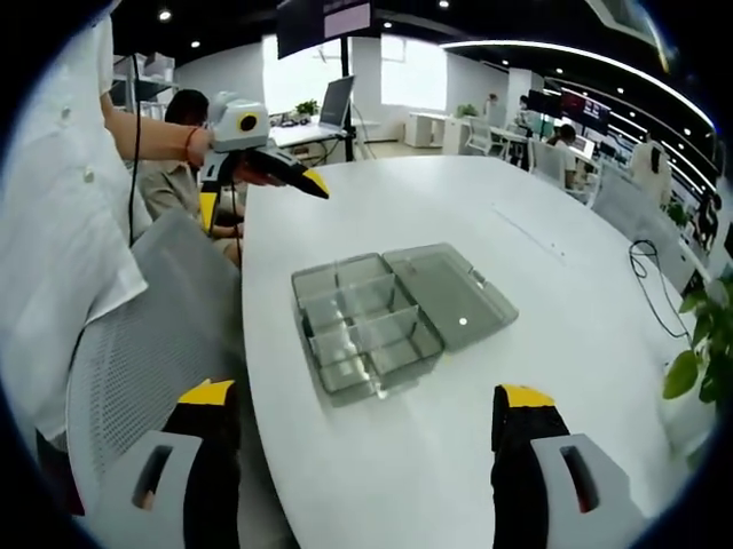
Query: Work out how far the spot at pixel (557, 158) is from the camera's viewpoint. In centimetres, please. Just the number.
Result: 123.7
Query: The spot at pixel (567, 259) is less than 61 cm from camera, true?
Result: Yes
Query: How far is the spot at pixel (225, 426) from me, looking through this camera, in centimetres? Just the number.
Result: 6.9
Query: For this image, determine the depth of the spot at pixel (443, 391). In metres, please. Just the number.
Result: 0.218
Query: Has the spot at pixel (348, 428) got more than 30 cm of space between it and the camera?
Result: No
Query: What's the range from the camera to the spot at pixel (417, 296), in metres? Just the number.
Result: 0.281
